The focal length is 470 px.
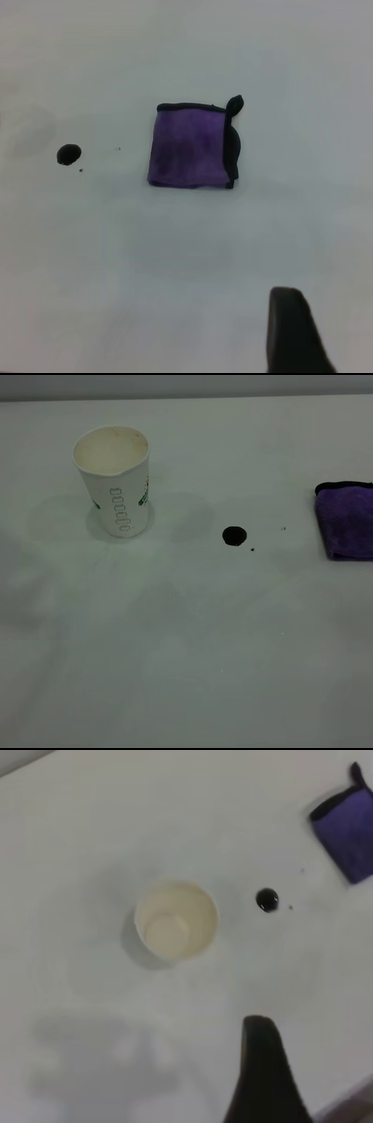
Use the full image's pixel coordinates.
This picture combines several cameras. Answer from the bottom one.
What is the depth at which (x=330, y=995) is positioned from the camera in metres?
0.629

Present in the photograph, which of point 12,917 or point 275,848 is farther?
point 275,848

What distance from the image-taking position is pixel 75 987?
0.579 metres

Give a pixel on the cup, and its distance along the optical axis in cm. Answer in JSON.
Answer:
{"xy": [176, 921], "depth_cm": 60.6}

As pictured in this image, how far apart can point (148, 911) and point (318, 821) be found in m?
0.271

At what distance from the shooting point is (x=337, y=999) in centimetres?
62.9

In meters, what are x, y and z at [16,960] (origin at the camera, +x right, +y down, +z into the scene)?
(-0.206, 0.029, 0.574)

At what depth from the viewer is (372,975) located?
643mm

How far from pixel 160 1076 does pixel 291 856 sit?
33.8 cm

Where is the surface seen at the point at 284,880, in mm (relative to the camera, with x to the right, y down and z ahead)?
(133, -76, 647)

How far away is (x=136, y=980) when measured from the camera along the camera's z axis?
1.943 ft

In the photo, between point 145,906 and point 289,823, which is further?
point 289,823

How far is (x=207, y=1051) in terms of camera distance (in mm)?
590

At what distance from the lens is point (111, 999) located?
58.4cm

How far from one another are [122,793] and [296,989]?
345 millimetres

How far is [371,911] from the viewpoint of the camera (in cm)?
65.9

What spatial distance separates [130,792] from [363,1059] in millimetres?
462

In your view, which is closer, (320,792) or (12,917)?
(12,917)
